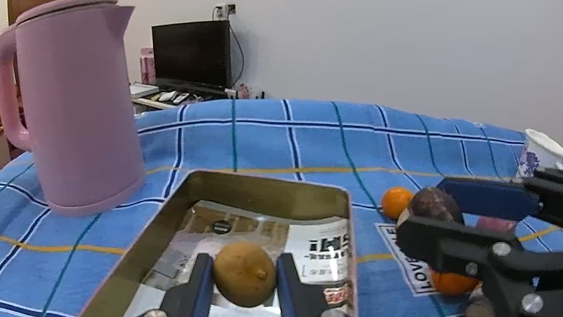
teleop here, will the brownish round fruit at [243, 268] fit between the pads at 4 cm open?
yes
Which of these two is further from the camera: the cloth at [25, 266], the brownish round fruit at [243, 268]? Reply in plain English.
Depth comparison of the cloth at [25, 266] and the brownish round fruit at [243, 268]: the farther is the cloth.
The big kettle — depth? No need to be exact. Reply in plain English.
Looking through the camera, the big kettle is about 26 cm away.
